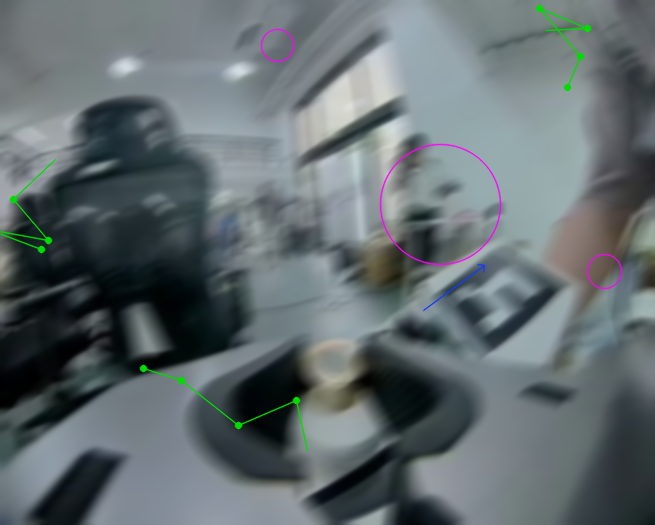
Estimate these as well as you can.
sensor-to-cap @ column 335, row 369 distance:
0.09 m.
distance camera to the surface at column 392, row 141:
2.74 m.
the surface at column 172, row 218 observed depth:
0.40 m.
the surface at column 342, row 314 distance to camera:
1.64 m.
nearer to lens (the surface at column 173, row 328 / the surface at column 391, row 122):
The surface at column 173, row 328.
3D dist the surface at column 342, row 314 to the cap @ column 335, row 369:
1.60 m.
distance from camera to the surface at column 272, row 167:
5.14 m.
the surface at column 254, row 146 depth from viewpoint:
4.73 m.
